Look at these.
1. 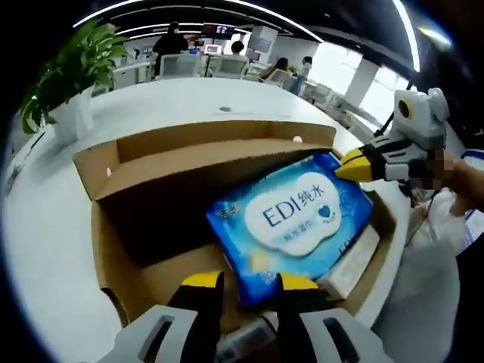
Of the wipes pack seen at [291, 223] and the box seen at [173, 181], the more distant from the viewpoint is the wipes pack.
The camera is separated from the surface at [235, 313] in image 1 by 128 millimeters.
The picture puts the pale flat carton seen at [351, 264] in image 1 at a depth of 124 millimeters.
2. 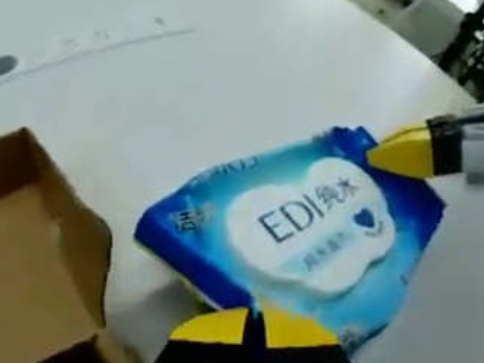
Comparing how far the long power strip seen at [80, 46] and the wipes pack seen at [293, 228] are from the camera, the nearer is the wipes pack.
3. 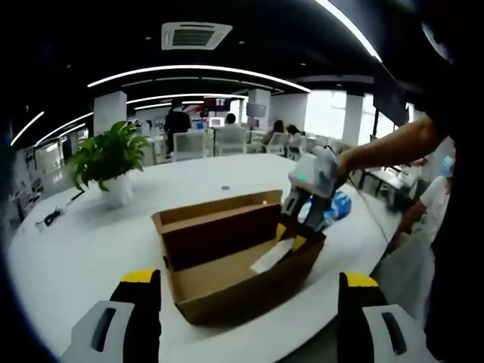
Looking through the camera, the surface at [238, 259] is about 343 millimeters away.
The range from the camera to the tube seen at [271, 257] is 279 millimeters.
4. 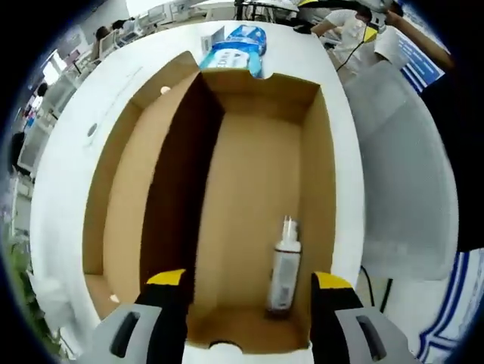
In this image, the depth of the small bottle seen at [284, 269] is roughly 161 millimeters.
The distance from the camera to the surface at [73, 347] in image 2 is 89 millimeters.
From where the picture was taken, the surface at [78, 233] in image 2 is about 112 millimeters away.
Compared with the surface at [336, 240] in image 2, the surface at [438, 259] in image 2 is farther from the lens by 98 millimeters.
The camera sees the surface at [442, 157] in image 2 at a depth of 166 millimeters.
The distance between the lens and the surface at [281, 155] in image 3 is 3252 millimeters.
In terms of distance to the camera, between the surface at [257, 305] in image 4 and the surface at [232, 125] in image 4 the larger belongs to the surface at [232, 125] in image 4.
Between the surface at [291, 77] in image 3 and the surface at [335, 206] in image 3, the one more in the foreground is the surface at [335, 206] in image 3.
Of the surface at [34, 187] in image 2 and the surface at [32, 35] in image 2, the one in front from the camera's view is the surface at [34, 187] in image 2.
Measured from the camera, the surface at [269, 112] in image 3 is 5735 millimeters away.
